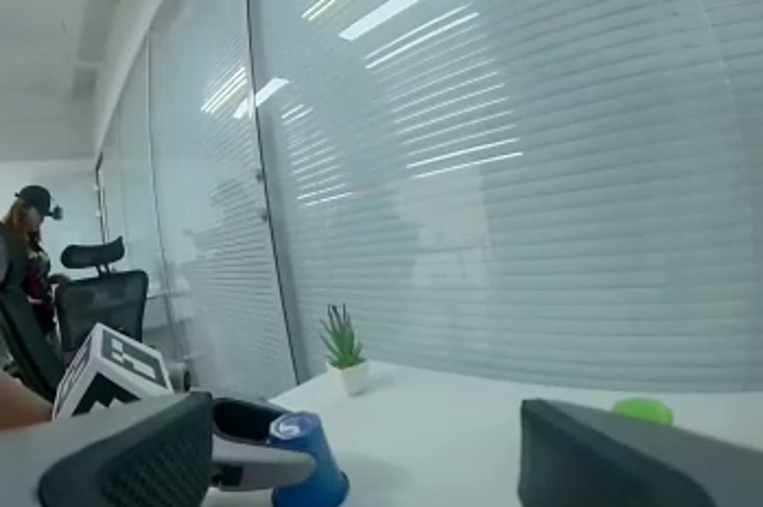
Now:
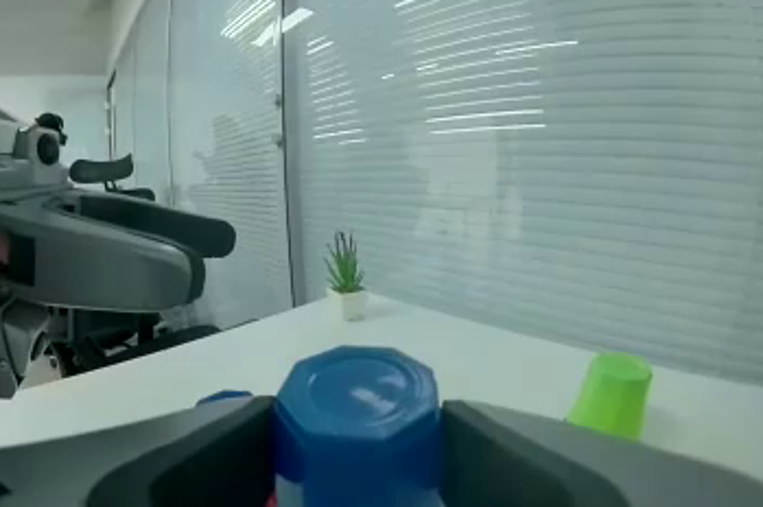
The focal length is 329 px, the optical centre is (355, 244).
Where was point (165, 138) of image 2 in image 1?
[154, 218]
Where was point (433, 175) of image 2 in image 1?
[422, 232]
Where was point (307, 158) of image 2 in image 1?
[294, 227]
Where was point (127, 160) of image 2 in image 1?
[119, 242]
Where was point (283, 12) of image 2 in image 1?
[254, 86]
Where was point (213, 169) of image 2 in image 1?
[203, 245]
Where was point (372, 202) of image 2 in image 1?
[364, 264]
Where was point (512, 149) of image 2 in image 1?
[497, 193]
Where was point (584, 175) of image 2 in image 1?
[572, 211]
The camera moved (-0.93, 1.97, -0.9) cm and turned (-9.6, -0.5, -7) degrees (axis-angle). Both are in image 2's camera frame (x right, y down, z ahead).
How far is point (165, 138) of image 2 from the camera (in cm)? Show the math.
Match in image 1: (154, 218)
Lens distortion: too large to triangulate
Depth by eye: about 154.8 cm
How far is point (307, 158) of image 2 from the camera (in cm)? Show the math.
Match in image 1: (294, 227)
Lens distortion: small
With the camera's turn undone = (294, 227) rotated by (9.6, 0.5, 7) degrees = (301, 164)
Shift in x = 301 - 307 = -6 px, too small to triangulate
Depth by eye: about 77.9 cm
